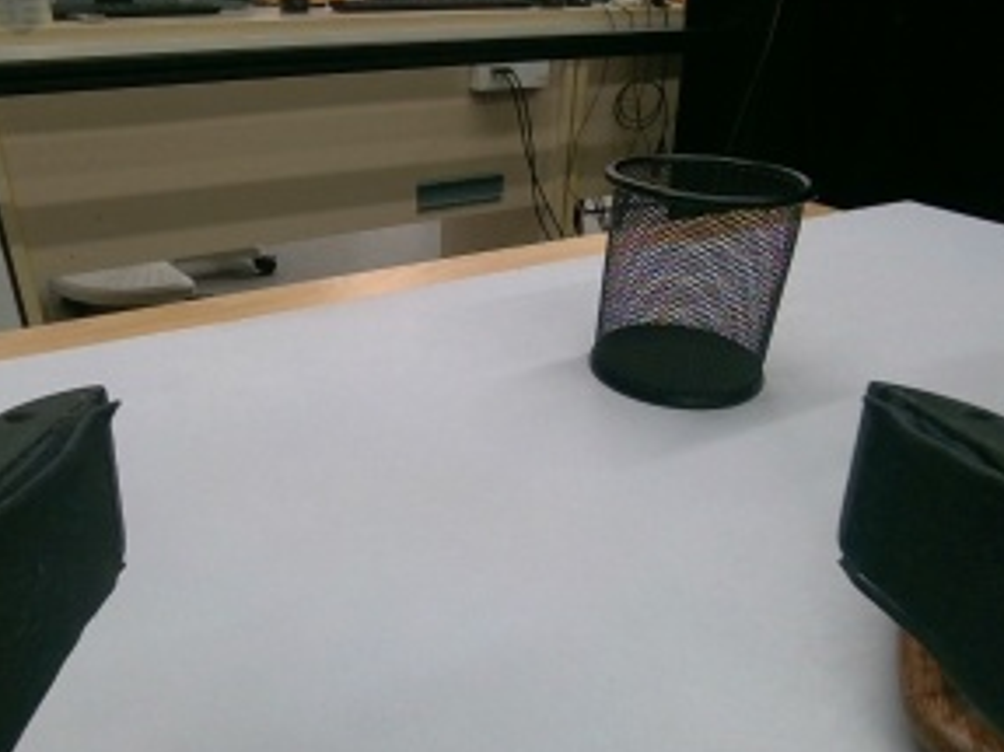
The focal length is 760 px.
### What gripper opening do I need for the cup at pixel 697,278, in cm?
7.7

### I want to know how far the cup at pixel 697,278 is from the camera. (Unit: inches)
12.7

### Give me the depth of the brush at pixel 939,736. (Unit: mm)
180

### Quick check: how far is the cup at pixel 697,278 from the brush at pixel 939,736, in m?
0.190

